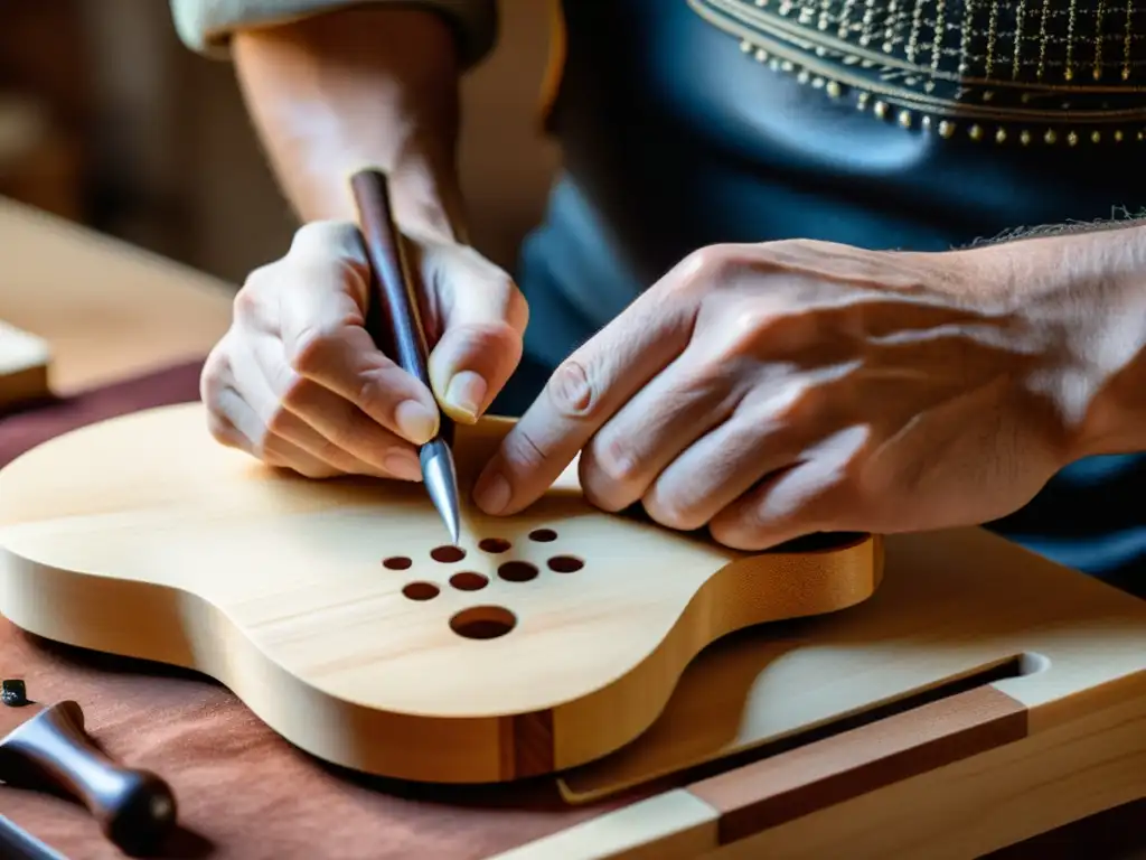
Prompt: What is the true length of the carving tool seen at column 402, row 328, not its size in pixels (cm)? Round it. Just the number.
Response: 14

